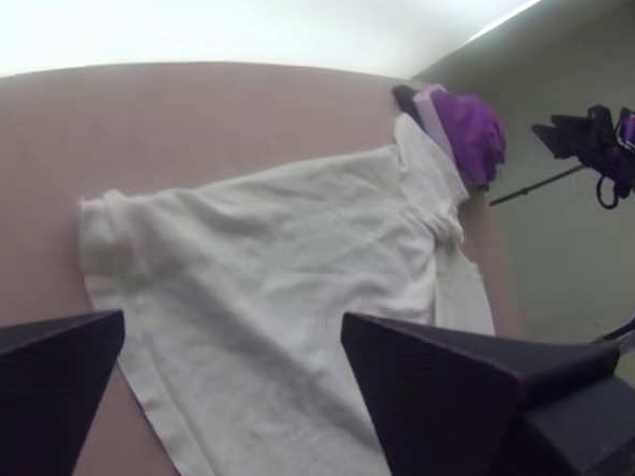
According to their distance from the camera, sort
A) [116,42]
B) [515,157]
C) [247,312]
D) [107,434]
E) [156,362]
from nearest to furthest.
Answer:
[107,434] → [156,362] → [247,312] → [116,42] → [515,157]

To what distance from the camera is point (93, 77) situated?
0.755 feet

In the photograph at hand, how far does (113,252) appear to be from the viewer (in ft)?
0.69

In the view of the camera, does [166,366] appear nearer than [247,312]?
Yes

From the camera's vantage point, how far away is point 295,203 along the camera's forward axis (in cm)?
34.9

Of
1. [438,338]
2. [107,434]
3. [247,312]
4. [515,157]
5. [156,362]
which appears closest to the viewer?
[438,338]

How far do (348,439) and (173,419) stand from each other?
17.9cm

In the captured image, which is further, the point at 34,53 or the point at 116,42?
the point at 116,42

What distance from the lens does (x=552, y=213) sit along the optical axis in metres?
1.70

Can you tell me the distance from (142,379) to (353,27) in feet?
2.26

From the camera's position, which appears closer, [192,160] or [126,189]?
[126,189]

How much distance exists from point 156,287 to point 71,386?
0.556 ft

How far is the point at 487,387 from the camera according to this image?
57mm

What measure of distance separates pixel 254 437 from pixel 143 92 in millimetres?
284

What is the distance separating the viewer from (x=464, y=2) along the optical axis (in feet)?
2.40

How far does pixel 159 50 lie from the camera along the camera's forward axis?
1.381ft

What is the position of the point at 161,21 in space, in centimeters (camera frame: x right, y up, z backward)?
(-17.6, 26.7, -36.9)

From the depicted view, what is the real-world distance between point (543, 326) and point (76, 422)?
2260 millimetres

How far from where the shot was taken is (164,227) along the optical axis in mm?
244

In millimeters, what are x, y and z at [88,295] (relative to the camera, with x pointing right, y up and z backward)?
(-136, -37, -192)

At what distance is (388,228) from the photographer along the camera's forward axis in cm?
45.8

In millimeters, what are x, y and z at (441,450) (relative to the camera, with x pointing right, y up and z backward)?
(29, -44, -67)

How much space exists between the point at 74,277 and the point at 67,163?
0.255 ft
